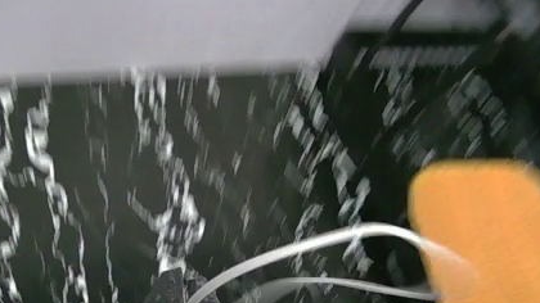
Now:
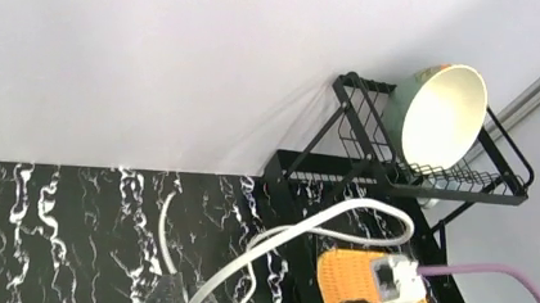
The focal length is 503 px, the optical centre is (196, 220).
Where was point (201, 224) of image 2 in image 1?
[246, 143]
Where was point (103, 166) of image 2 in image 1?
[110, 69]
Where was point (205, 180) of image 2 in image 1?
[248, 81]
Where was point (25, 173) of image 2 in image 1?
[4, 97]
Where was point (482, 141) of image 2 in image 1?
out of view
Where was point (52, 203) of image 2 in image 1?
[43, 135]
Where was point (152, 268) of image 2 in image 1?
[184, 211]
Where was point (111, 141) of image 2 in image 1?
[112, 39]
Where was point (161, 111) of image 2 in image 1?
out of view
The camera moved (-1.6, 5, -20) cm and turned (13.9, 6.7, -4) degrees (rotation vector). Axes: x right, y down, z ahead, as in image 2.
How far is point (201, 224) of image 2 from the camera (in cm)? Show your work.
Same point in image 1: (246, 143)
Lens distortion: small
With the camera's turn undone = (246, 143) rotated by (-13.9, -6.7, 4) degrees = (188, 267)
Parallax in y = 267 - 224 = 43 px
Pixels from centre = 267 - 220 = 47 px
Depth = (focal length * move down - pixels from centre * move ahead) / parallax = (503 * 5 - 47 * (-20)) / 43 = (2515 - (-940)) / 43 = 3455 / 43 = 80.3 cm
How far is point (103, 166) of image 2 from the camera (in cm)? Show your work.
Same point in image 1: (110, 69)
Lens distortion: small
With the camera's turn undone = (110, 69) rotated by (-13.9, -6.7, 4) degrees = (59, 186)
Parallax in x = 59 - 103 = -44 px
Pixels from centre = 59 - 196 = -137 px
Depth = (focal length * move right - pixels from centre * move ahead) / parallax = (503 * (-1.6) - (-137) * (-20)) / (-44) = (-804.8 - 2740) / (-44) = -3544.8 / (-44) = 80.6 cm
